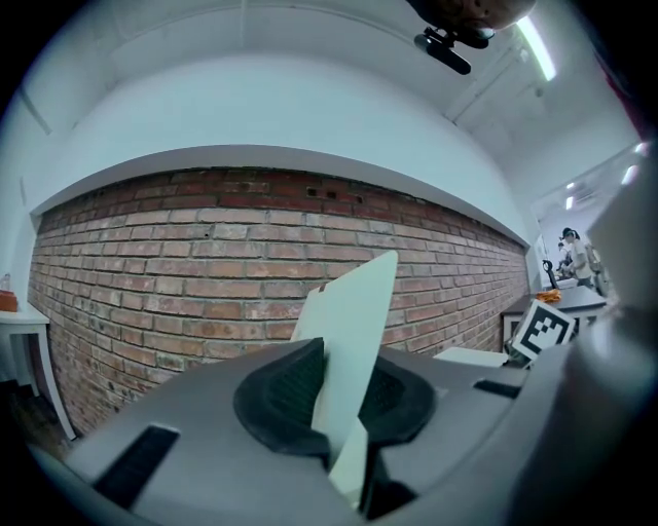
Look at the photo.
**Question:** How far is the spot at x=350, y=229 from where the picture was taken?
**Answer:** 555 millimeters.

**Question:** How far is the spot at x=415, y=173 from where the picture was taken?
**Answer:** 547 millimeters.

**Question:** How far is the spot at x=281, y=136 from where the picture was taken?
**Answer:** 400 millimeters.

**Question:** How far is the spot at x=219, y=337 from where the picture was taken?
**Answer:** 363 millimeters.

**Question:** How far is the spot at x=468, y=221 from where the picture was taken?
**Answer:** 850 millimeters.

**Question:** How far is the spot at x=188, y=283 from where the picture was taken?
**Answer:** 368 millimeters.

